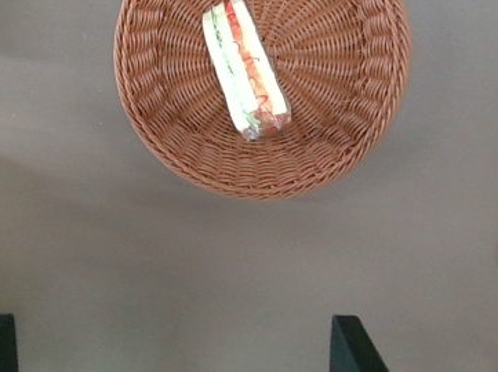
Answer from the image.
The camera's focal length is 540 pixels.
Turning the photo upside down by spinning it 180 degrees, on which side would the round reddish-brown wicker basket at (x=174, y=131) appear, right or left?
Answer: Right
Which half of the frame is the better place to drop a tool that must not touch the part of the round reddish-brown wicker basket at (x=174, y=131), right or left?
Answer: Right
